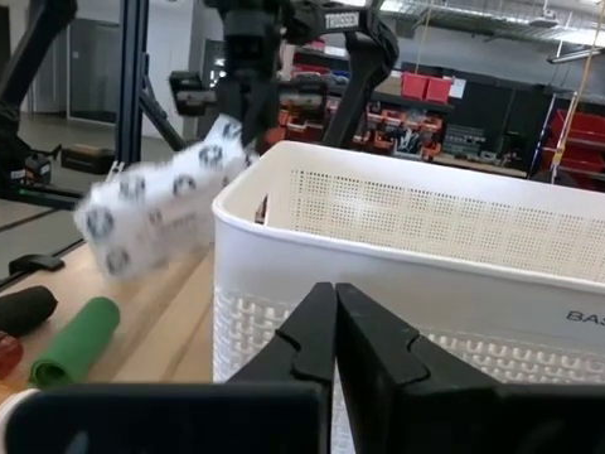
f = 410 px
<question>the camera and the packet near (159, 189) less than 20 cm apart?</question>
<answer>No.</answer>
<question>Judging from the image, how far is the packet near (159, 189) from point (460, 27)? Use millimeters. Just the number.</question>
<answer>4775</answer>
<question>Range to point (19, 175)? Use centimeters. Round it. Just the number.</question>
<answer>77</answer>
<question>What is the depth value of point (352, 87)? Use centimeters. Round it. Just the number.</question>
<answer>75</answer>
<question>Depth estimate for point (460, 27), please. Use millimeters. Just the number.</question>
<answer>4306</answer>
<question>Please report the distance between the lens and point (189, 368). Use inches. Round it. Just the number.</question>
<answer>15</answer>
